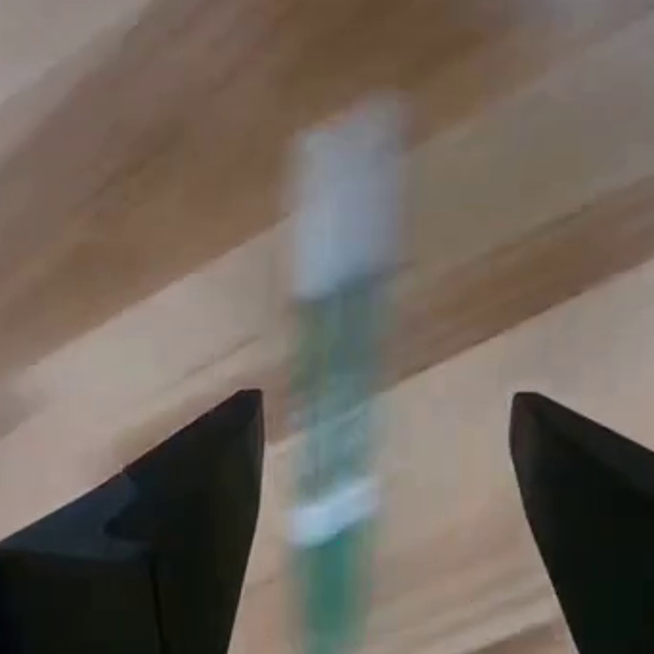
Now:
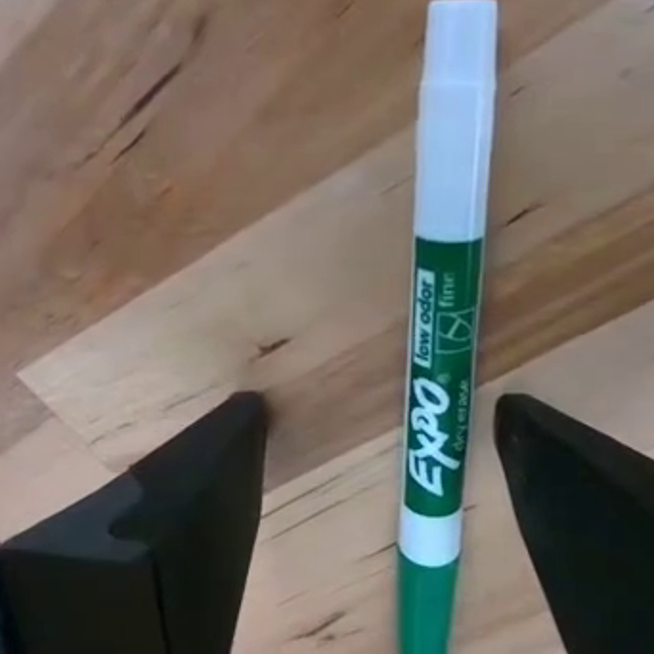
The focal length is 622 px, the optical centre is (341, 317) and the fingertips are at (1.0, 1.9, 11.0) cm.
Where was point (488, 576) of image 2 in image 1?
[402, 535]
